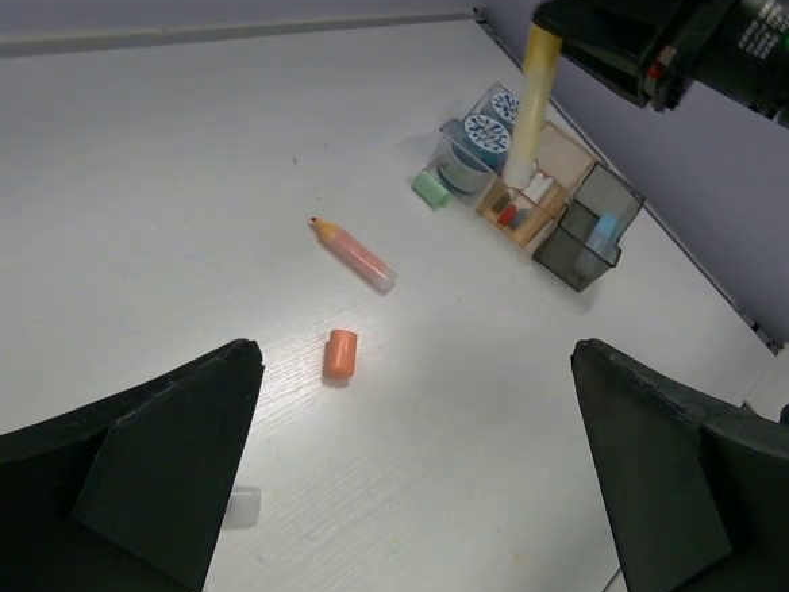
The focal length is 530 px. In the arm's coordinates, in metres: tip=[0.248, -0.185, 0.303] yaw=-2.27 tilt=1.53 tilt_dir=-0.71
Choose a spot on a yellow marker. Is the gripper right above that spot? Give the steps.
Yellow marker: pixel (545, 46)
Where the gripper would land: (274, 544)
Error right in the image ≈ 0.086 m
Error up in the image ≈ 0.245 m
Image right, in the arm's axes = (cos(yaw), sin(yaw)) = (cos(-2.27), sin(-2.27)) = (-0.644, -0.765)
Image up, in the arm's axes = (-sin(yaw), cos(yaw)) = (0.765, -0.644)
Move = error right × image right + error up × image up = 0.086 × (-0.644, -0.765) + 0.245 × (0.765, -0.644) = (0.132, -0.224) m
Target = tip + move = (0.248, -0.185) + (0.132, -0.224) = (0.380, -0.409) m
Length of the move = √(0.132² + (-0.224)²) = 0.260 m
Lined up (within 0.02 m)? 0.260 ≥ 0.02, so no
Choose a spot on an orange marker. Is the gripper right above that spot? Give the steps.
Orange marker: pixel (334, 237)
Where the gripper would land: (274, 544)
Error right in the image ≈ 0.007 m
Error up in the image ≈ 0.273 m
Image right, in the arm's axes = (cos(yaw), sin(yaw)) = (cos(-2.27), sin(-2.27)) = (-0.644, -0.765)
Image up, in the arm's axes = (-sin(yaw), cos(yaw)) = (0.765, -0.644)
Move = error right × image right + error up × image up = 0.007 × (-0.644, -0.765) + 0.273 × (0.765, -0.644) = (0.204, -0.181) m
Target = tip + move = (0.248, -0.185) + (0.204, -0.181) = (0.452, -0.366) m
Length of the move = √(0.204² + (-0.181)²) = 0.273 m
Lined up (within 0.02 m)? 0.273 ≥ 0.02, so no
